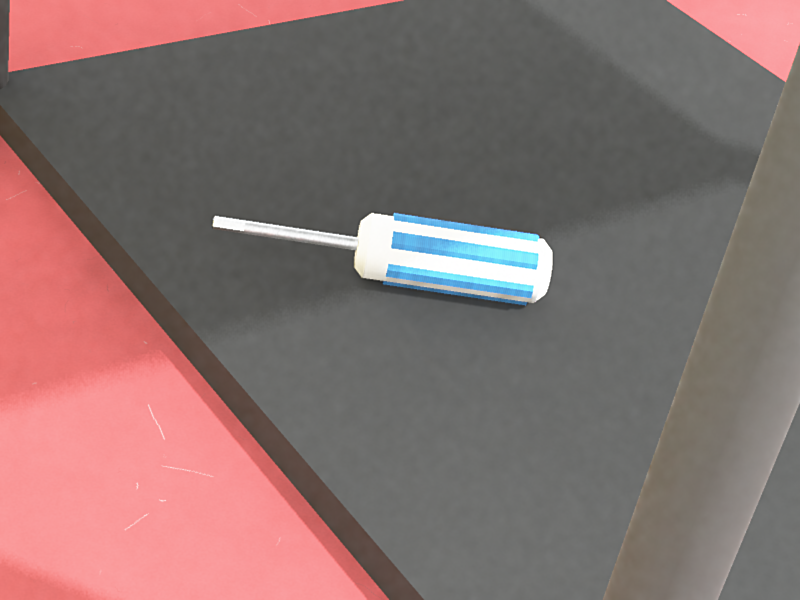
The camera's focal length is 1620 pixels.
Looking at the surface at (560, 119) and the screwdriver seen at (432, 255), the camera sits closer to the screwdriver seen at (432, 255).
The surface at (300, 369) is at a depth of 0.48 metres.
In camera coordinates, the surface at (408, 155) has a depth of 0.58 metres.
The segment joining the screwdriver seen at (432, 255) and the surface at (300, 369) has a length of 0.06 metres.
